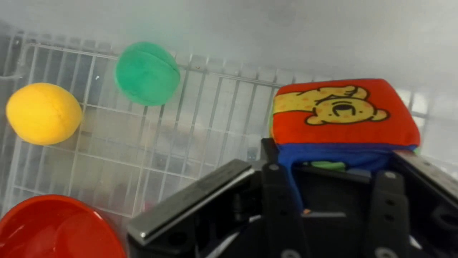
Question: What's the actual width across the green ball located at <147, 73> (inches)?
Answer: 2.4 in

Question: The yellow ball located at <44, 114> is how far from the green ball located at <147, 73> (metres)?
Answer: 0.113 m

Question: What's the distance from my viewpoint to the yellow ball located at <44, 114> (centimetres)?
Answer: 26.1 cm

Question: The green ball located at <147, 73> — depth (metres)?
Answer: 0.250 m

